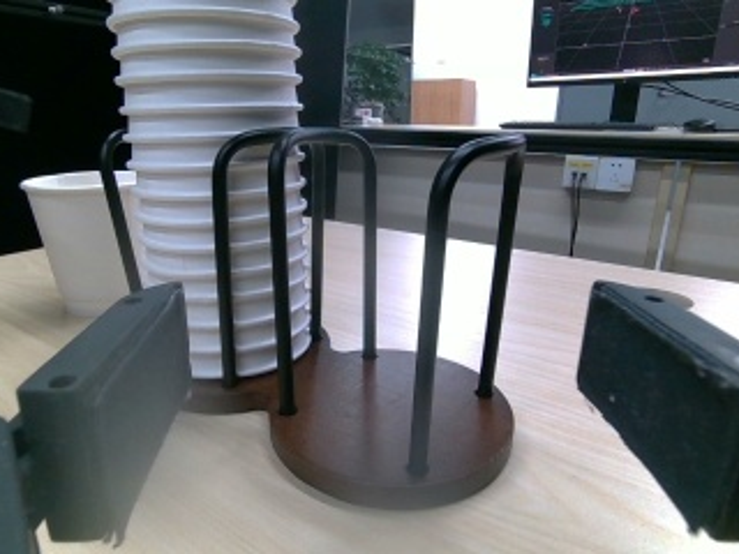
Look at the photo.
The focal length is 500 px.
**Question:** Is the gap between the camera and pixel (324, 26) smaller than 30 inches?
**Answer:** no

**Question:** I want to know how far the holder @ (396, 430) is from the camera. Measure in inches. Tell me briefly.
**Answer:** About 8.2 inches.

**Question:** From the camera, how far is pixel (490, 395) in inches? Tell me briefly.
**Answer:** Approximately 9.1 inches.

